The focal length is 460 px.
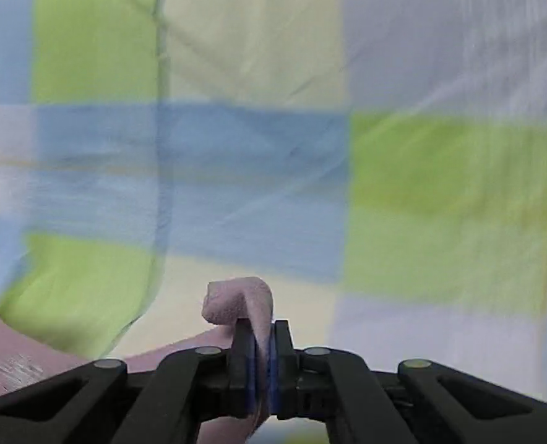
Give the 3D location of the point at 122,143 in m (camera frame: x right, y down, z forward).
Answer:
(-0.133, -0.069, 0.389)

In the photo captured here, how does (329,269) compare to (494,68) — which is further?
(329,269)

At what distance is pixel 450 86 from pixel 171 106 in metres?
0.22

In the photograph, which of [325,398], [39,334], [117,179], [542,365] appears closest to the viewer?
[325,398]

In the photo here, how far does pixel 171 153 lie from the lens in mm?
376

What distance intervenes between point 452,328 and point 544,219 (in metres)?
0.10

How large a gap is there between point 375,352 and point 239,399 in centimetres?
21.5

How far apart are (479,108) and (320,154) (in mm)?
119

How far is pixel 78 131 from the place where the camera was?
1.318 feet

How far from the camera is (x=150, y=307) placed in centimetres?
35.5

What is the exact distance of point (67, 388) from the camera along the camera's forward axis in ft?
0.26

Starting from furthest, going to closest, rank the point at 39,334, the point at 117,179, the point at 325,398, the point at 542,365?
the point at 117,179, the point at 39,334, the point at 542,365, the point at 325,398

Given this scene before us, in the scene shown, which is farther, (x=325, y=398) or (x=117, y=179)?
(x=117, y=179)

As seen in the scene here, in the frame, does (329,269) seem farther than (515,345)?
Yes

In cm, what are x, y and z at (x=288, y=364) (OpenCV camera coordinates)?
(0.4, 3.4, 10.6)

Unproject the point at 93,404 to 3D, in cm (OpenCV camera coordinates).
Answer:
(-3.1, 3.1, 7.0)

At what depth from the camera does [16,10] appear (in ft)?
1.37

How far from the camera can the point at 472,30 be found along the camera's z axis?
0.877ft

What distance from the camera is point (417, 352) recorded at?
285 mm

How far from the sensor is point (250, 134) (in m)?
0.35

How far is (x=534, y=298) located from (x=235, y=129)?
0.831 ft

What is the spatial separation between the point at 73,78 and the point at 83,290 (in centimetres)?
19.8

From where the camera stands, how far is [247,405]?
9.6 centimetres
